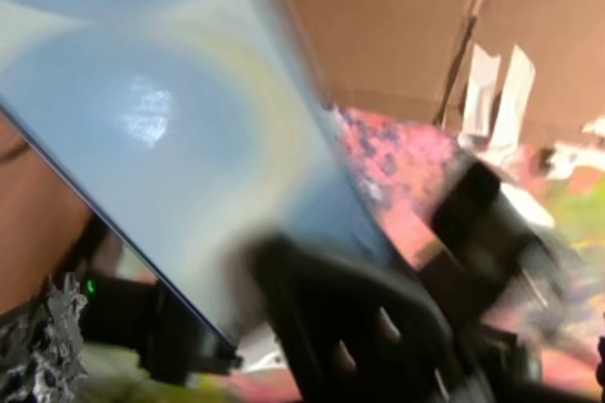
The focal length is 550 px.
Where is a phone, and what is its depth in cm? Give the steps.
Pixel: (130, 50)
Endpoints: (75, 190), (307, 70)
Span in pixels = √((307 - 75)² + (190 - 70)²) = 261 px
Real span ≈ 7.7 cm
Depth = focal length × real span / span in pixels = 550 × 7.7 / 261 = 16.2 cm
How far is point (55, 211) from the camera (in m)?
0.47
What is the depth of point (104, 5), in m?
0.15
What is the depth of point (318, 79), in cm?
101.6
